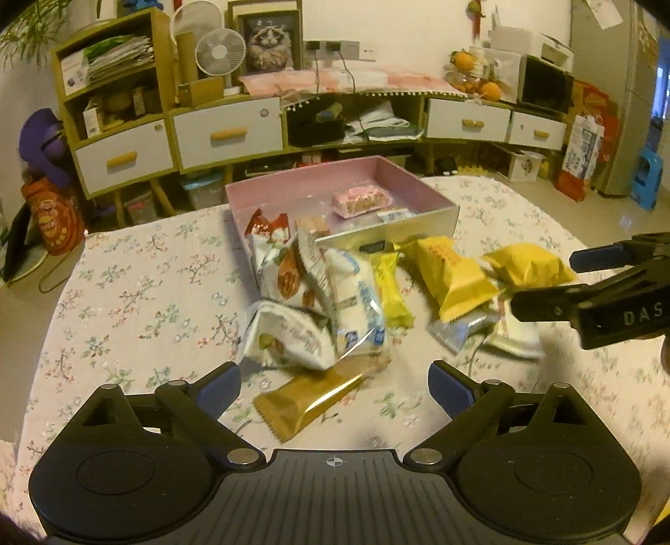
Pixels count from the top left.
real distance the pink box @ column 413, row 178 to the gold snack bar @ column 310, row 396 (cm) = 33.6
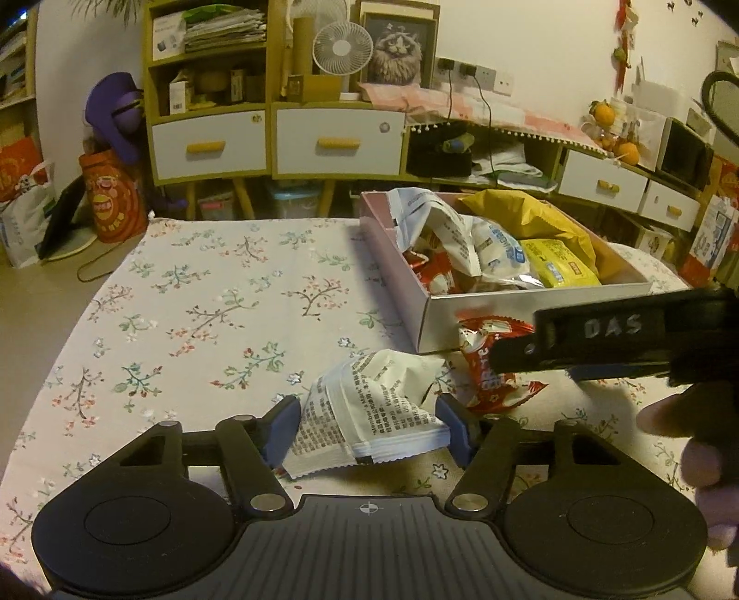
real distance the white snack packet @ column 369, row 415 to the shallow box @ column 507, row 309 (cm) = 13.5
